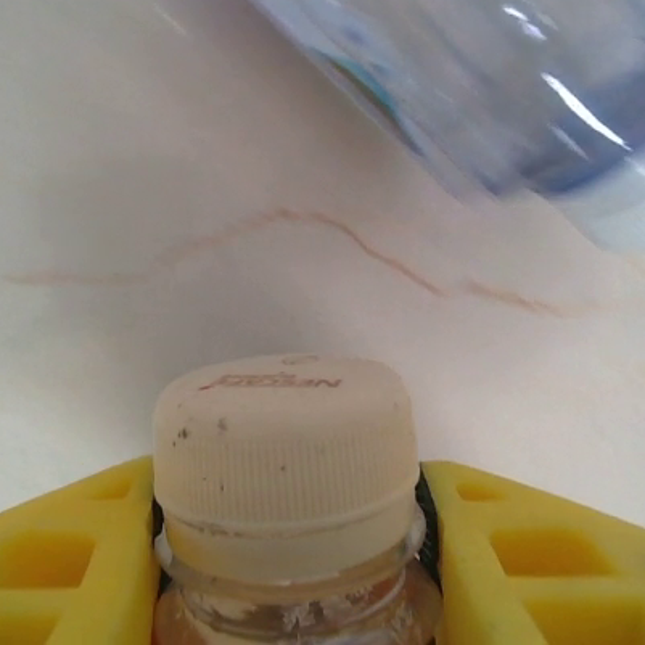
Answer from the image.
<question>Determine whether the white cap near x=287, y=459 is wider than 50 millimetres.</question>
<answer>No.</answer>
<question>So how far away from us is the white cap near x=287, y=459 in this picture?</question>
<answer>70 millimetres.</answer>
